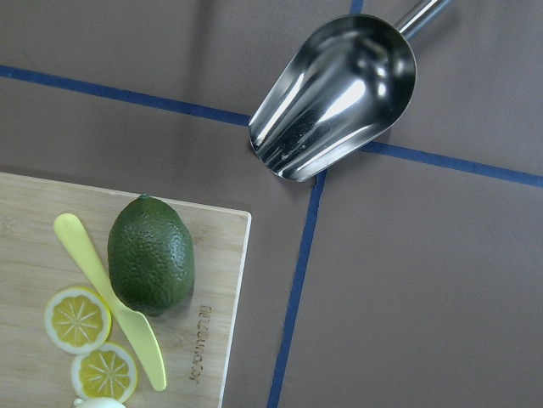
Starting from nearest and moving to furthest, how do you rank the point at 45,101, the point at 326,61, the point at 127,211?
the point at 127,211, the point at 326,61, the point at 45,101

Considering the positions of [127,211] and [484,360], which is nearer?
[127,211]

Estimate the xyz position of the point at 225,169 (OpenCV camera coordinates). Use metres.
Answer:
(-0.043, -0.030, 0.353)

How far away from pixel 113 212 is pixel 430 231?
0.28 m

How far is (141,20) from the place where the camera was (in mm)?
345

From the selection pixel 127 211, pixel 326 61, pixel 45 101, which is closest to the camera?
pixel 127 211

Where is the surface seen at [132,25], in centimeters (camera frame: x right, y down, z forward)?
(-12.3, -15.6, 34.5)

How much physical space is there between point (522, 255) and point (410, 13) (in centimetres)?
24.0

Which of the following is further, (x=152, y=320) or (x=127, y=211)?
(x=152, y=320)

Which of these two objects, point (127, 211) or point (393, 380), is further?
point (393, 380)

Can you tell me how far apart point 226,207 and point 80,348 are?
0.18 m

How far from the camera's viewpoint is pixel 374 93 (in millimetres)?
327

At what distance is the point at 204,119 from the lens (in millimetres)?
351

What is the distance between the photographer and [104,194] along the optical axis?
339mm

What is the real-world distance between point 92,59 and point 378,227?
0.975 feet

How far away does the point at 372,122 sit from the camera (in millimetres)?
327

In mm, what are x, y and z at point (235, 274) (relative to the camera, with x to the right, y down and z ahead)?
(-33, 63, 346)

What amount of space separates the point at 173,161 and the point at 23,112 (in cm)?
13.9

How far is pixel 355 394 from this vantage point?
1.203 feet

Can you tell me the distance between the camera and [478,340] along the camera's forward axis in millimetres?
367

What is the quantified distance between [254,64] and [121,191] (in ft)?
0.54

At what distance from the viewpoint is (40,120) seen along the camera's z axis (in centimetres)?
34.7

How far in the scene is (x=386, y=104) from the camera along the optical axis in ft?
1.06
